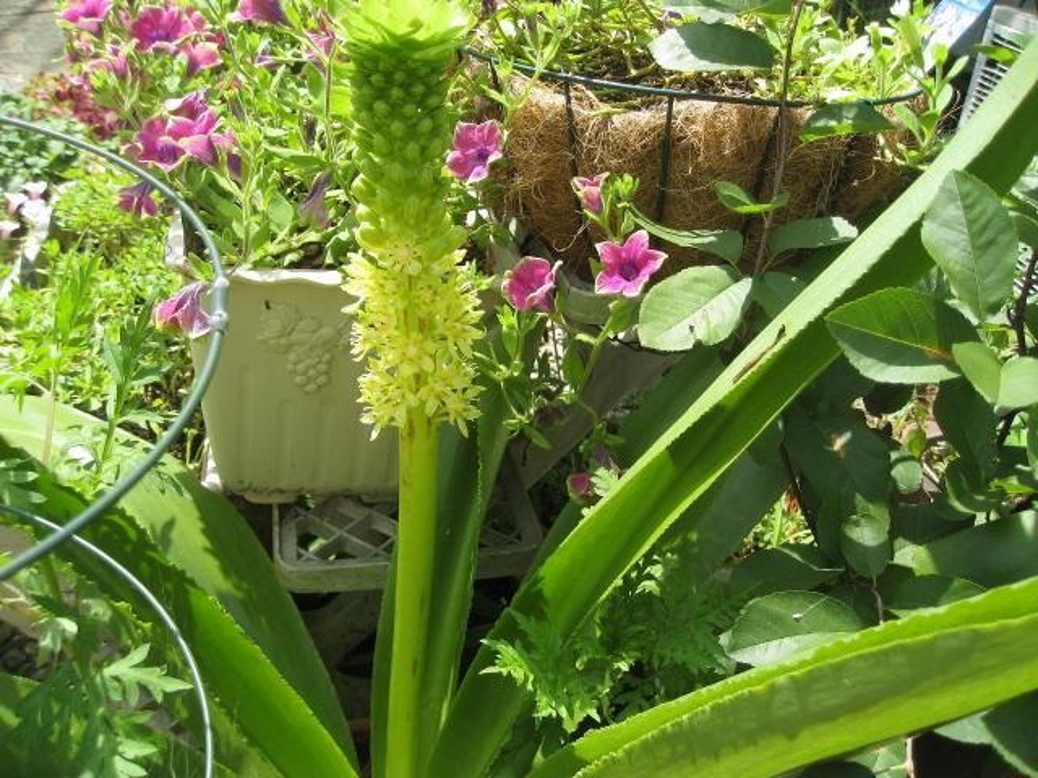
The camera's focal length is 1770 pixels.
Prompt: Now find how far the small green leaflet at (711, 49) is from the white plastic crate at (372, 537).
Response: Approximately 0.54 m.

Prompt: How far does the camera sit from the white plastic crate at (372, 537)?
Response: The camera is 1.53 m from the white plastic crate at (372, 537).

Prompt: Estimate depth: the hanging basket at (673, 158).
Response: The camera is 1.28 m from the hanging basket at (673, 158).

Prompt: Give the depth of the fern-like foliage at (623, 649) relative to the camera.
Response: Its depth is about 1.25 m.

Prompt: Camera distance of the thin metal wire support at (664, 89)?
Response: It's about 1.24 m away.

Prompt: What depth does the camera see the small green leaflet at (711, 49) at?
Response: Its depth is about 1.22 m.

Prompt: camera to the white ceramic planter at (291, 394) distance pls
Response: 1.42 m, roughly.

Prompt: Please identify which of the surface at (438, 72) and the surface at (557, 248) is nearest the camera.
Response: The surface at (438, 72) is in front.

